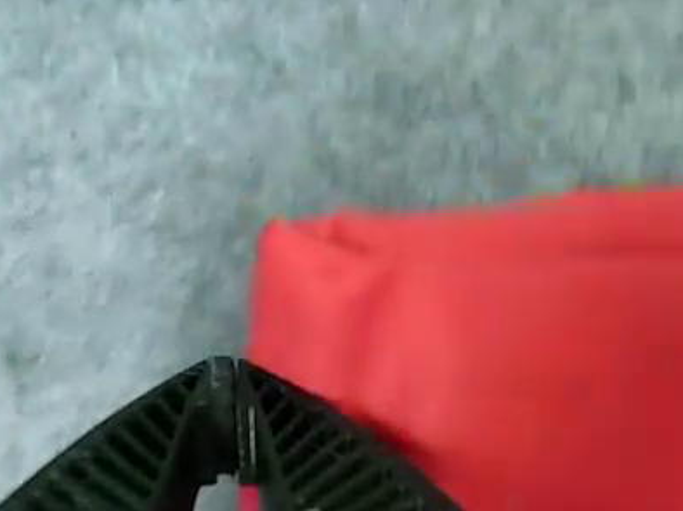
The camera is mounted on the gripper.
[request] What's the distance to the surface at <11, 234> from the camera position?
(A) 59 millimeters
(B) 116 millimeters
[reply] B
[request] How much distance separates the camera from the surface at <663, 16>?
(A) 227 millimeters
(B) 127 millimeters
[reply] B
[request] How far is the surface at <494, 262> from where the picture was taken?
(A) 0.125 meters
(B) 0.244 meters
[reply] A
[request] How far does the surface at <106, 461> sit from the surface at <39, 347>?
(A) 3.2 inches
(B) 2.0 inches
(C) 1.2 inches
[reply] C
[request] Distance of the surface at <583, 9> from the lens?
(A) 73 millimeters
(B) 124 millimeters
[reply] B
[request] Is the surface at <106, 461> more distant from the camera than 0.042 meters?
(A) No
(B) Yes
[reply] B
